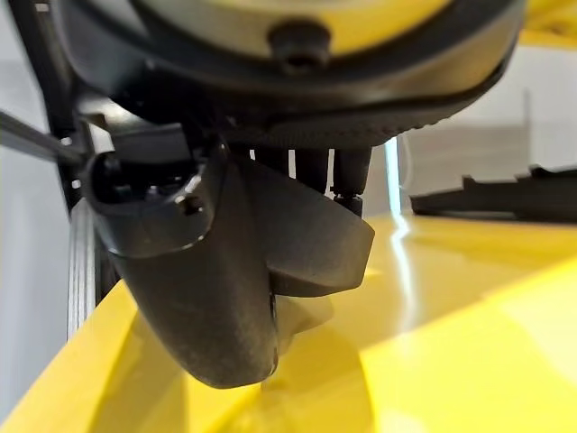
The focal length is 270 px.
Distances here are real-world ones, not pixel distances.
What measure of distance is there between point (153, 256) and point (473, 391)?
0.435ft

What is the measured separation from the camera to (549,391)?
0.105 m

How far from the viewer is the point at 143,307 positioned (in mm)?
63

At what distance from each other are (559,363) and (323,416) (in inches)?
4.09

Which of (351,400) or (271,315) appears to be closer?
(271,315)

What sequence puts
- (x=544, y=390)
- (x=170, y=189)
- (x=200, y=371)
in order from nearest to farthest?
1. (x=170, y=189)
2. (x=200, y=371)
3. (x=544, y=390)

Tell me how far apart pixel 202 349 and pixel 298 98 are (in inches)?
2.52

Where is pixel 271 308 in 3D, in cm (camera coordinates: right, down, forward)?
(-0.5, 2.5, 8.2)

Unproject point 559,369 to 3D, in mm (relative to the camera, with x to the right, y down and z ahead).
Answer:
(114, 60, 112)

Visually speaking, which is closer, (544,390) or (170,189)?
(170,189)

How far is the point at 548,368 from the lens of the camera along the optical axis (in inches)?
4.46

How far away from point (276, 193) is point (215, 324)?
0.122 ft

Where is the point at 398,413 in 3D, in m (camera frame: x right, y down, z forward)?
(0.044, 0.074, 0.108)

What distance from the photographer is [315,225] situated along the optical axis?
0.281ft

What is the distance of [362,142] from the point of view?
0.066 metres

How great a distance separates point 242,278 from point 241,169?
2.7 centimetres

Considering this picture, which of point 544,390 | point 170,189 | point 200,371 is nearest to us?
point 170,189

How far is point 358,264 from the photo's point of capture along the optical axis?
0.104 meters

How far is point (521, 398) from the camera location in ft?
0.342

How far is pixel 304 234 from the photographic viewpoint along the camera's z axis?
0.083 metres

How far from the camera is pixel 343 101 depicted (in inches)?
1.88

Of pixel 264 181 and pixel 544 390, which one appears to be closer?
pixel 264 181
